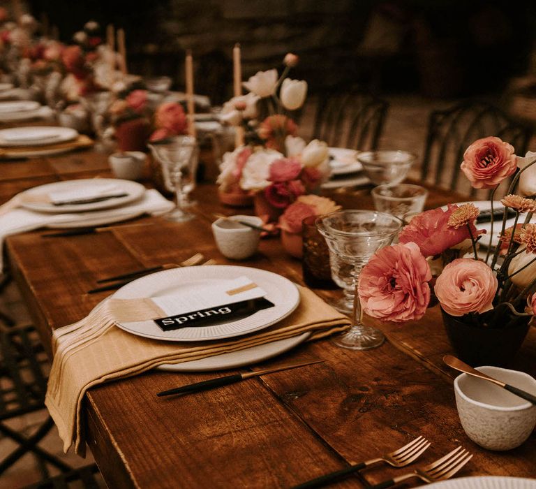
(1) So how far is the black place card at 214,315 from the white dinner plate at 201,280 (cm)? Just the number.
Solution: 13.6
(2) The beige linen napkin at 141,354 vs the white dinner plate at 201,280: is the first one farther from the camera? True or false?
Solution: False
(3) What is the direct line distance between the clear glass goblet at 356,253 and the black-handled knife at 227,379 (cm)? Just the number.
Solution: 22.4
